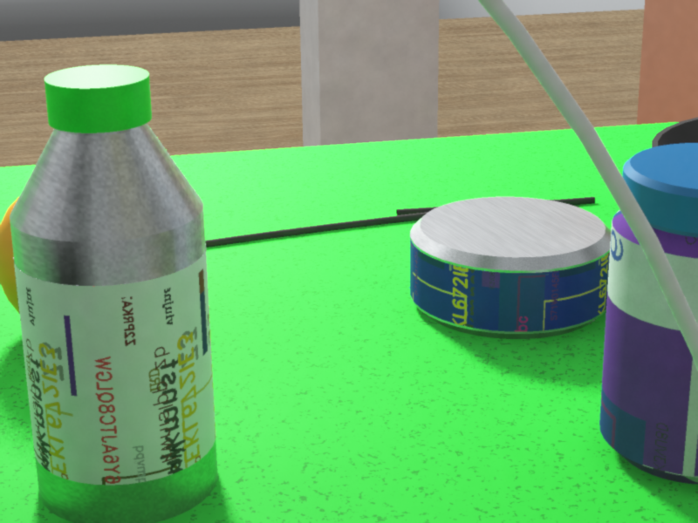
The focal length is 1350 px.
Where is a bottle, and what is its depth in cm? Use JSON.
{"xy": [114, 309], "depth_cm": 38.6}
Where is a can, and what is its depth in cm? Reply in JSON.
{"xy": [510, 267], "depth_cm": 52.5}
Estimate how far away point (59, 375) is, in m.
0.396
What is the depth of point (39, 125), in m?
3.704
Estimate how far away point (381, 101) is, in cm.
285.4
